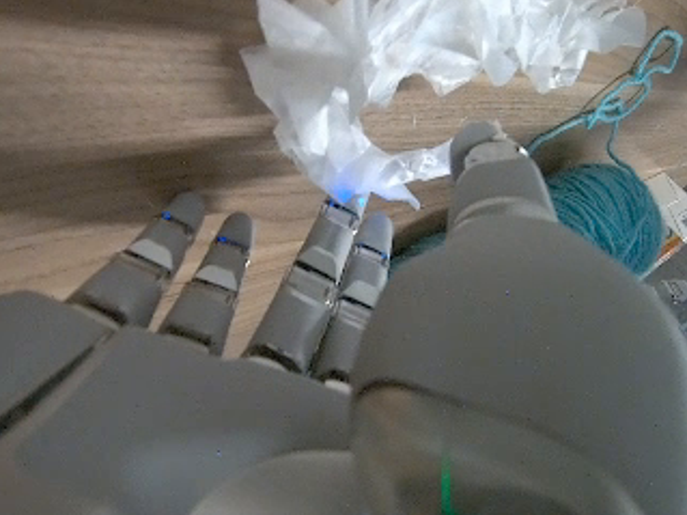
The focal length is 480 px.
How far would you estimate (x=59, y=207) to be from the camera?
152 millimetres

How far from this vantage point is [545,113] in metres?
0.291

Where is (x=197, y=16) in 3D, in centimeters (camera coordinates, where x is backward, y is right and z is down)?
(-13.0, -4.1, -6.2)

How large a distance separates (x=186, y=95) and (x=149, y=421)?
10.9 cm

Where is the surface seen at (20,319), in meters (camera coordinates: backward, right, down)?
(-0.069, -0.047, 0.008)

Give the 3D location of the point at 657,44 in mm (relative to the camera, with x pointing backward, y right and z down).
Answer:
(-305, 199, -125)

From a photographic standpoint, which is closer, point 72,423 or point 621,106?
point 72,423

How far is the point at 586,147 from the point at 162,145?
33.5cm

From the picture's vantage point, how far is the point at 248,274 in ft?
0.802

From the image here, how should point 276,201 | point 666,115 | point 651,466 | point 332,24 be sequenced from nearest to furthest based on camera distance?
point 651,466
point 332,24
point 276,201
point 666,115

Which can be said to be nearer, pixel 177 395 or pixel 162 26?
pixel 177 395

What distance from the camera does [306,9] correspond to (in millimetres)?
141

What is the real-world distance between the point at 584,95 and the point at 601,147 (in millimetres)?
107

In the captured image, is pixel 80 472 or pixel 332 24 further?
pixel 332 24

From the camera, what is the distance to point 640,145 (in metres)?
0.453

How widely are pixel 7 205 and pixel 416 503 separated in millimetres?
145

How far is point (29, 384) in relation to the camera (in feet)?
0.206

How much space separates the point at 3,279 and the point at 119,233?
39 millimetres

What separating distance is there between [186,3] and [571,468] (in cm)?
13.1

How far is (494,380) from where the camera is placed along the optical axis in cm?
5.3

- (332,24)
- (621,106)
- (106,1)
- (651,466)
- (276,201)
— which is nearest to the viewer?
(651,466)

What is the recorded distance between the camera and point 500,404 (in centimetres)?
5.2

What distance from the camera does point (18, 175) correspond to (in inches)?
5.34
